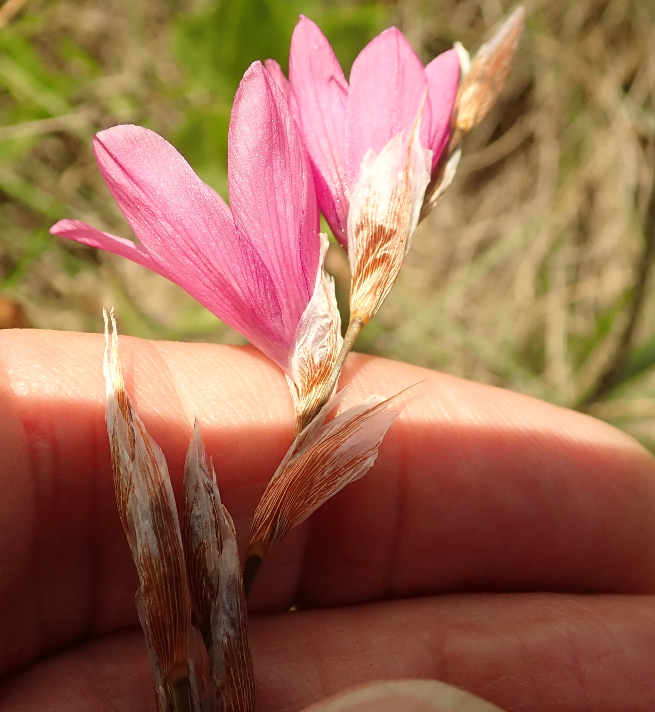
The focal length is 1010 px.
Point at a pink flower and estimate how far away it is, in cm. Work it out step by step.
Position in the image: (235, 241)
Endpoints: (139, 127), (332, 358)
Span in pixels = sqrt((332 - 139)**2 + (358 - 127)**2) = 301 px
Physical span ~ 2.1 cm
Depth = focal length * physical span / span in pixels = 1010 * 2.1 / 301 = 7.0 cm
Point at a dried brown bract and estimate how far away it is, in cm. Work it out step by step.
Position in the image: (384, 219)
Endpoints: (359, 317), (419, 112)
Span in pixels = sqrt((419 - 359)**2 + (317 - 112)**2) = 214 px
Physical span ~ 1.5 cm
Depth = focal length * physical span / span in pixels = 1010 * 1.5 / 214 = 7.1 cm
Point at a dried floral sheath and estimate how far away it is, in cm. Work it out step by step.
Position in the image: (320, 468)
Endpoints: (248, 557), (396, 394)
Span in pixels = sqrt((396 - 248)**2 + (557 - 394)**2) = 220 px
Physical span ~ 1.5 cm
Depth = focal length * physical span / span in pixels = 1010 * 1.5 / 220 = 6.9 cm
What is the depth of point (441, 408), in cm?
9.5
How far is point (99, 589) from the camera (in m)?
0.083
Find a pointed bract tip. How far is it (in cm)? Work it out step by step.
Position in the image: (489, 73)
Endpoints: (460, 130), (522, 6)
Span in pixels = sqrt((522 - 460)**2 + (130 - 6)**2) = 139 px
Physical span ~ 1.1 cm
Depth = focal length * physical span / span in pixels = 1010 * 1.1 / 139 = 8.0 cm
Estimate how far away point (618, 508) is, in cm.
9.7
